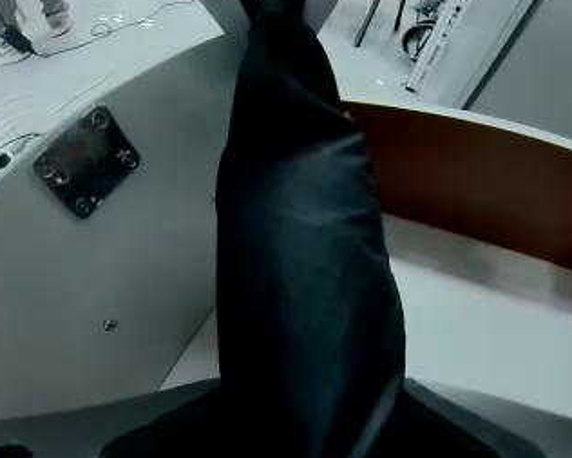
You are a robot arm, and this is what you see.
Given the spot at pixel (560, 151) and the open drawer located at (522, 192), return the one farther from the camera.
The open drawer located at (522, 192).

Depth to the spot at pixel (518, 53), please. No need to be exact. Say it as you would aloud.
Thirty-one centimetres.

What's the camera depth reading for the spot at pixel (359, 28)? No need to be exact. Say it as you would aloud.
One hundred twenty-one centimetres.

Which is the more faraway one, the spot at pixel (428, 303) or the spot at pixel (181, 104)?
The spot at pixel (428, 303).

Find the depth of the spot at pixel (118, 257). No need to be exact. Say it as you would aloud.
Fifteen centimetres.

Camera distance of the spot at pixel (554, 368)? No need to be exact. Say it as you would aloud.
Twelve centimetres.

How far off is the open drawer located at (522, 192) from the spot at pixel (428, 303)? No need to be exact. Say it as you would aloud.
Eleven centimetres.

